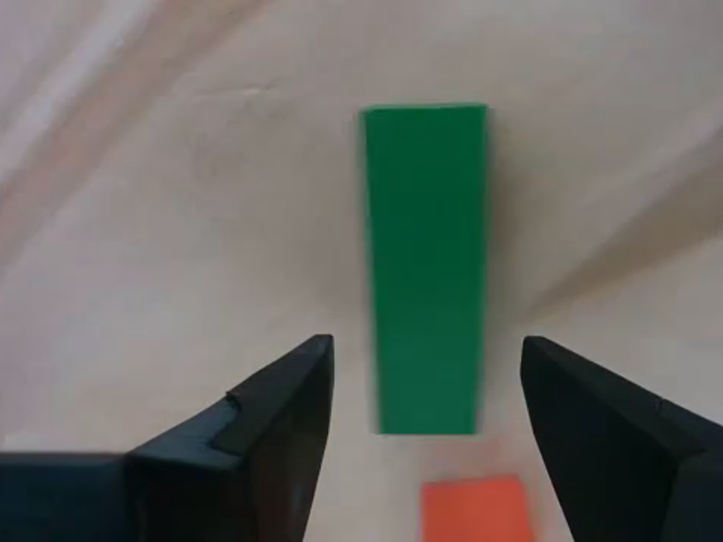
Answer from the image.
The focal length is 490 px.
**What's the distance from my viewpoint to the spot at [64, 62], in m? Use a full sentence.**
From where the picture was taken, the spot at [64, 62] is about 0.107 m away.

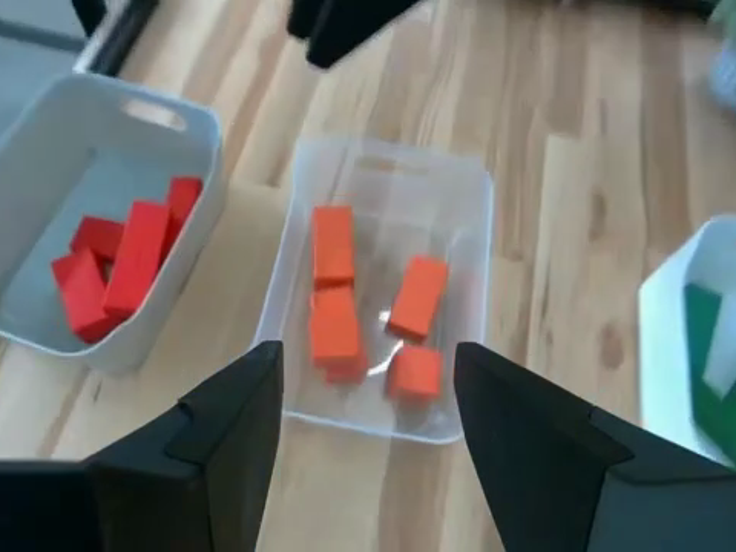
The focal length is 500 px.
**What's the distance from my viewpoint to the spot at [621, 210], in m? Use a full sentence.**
From where the picture was taken, the spot at [621, 210] is about 0.447 m away.

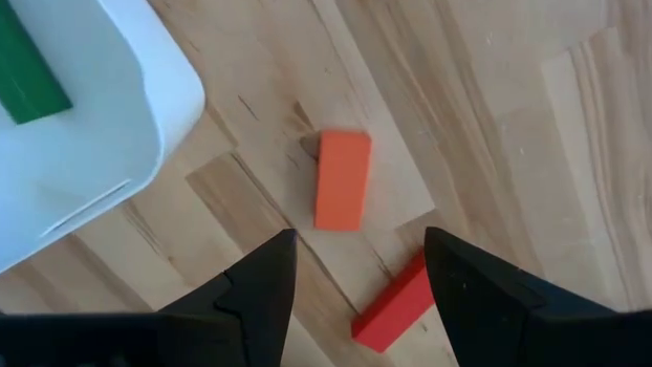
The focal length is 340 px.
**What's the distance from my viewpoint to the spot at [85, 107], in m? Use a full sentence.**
From where the picture was taken, the spot at [85, 107] is about 0.194 m away.

